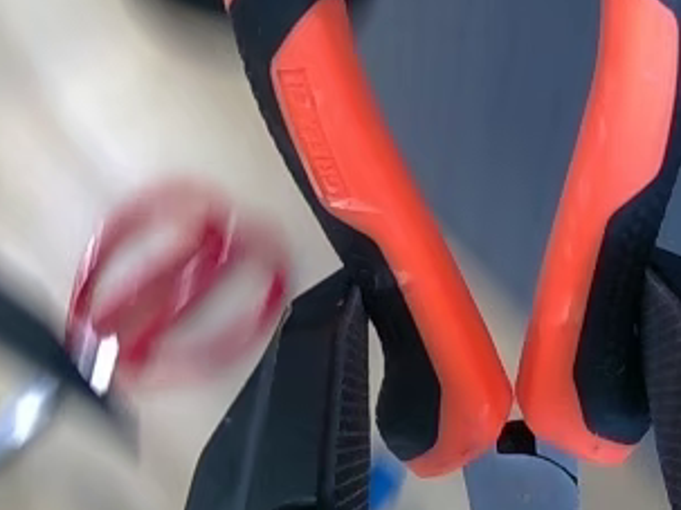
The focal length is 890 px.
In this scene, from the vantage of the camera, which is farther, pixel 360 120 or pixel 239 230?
pixel 239 230

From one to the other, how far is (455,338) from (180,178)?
12.86 inches

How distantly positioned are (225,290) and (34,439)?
0.094m

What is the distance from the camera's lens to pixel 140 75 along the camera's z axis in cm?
46.7

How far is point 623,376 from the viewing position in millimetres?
115

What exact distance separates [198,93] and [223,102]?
0.015 m

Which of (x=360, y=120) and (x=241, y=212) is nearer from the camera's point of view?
(x=360, y=120)

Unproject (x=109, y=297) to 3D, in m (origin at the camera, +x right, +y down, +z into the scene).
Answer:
(-0.096, 0.018, 0.389)

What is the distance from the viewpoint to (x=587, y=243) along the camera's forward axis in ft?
0.359

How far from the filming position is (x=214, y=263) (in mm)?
399

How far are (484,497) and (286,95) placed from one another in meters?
0.064

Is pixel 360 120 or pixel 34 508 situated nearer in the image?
pixel 360 120

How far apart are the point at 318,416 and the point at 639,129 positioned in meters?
0.051

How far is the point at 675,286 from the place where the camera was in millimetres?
105

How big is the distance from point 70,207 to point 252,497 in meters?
0.352

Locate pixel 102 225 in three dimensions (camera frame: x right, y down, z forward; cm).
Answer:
(-10.5, -1.3, 41.1)

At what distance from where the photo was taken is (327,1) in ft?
0.352

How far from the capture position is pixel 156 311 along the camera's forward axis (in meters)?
0.386

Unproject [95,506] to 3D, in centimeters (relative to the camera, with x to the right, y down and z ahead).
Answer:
(-9.0, 9.3, 34.3)

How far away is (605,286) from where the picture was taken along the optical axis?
11.1cm

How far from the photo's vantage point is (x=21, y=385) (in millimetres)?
370
